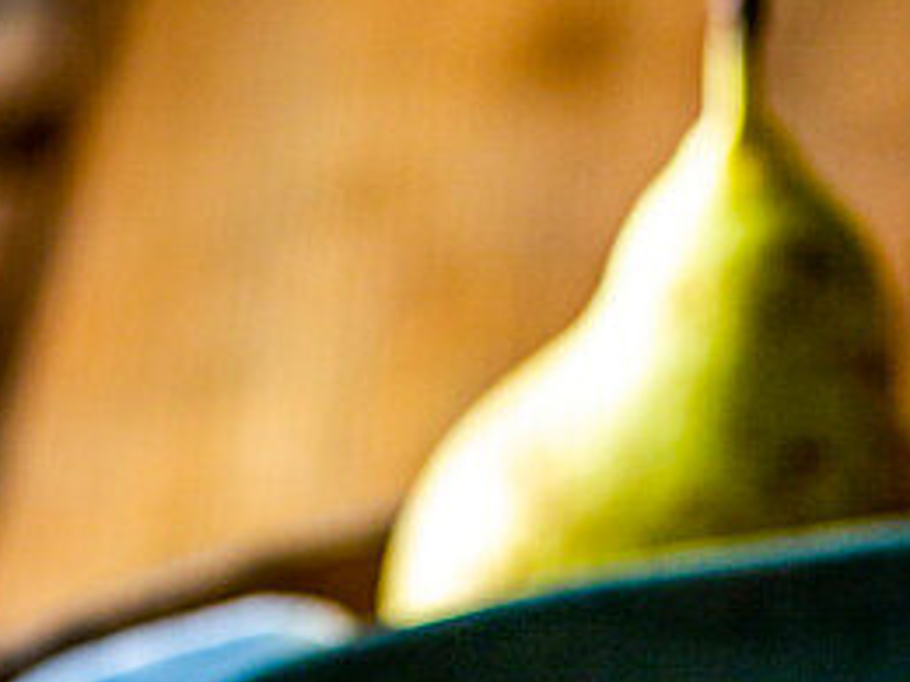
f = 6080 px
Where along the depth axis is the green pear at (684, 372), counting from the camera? I'd estimate 700mm.
